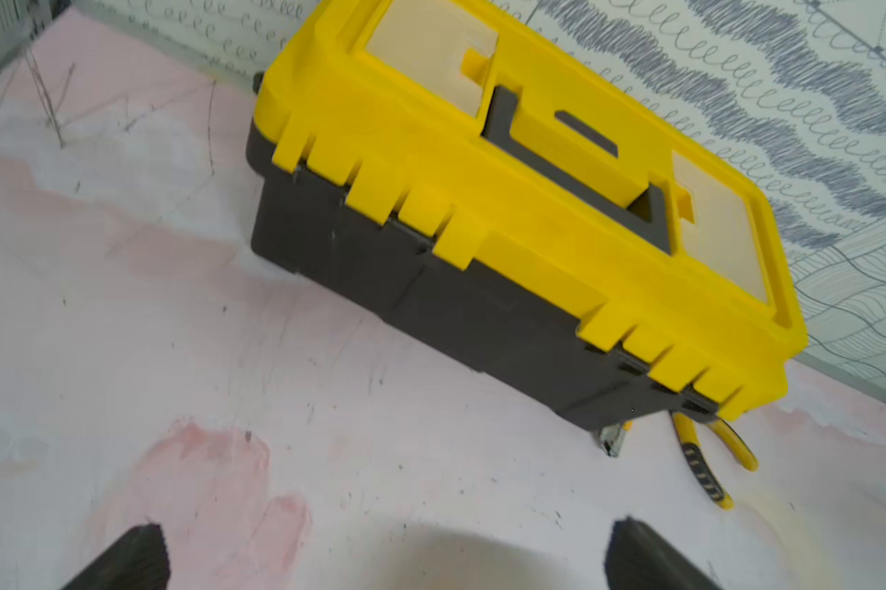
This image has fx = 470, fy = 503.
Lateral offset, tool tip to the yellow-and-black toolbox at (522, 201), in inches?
Approximately 2.7 inches right.
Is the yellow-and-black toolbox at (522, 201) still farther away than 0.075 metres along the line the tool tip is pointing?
Yes
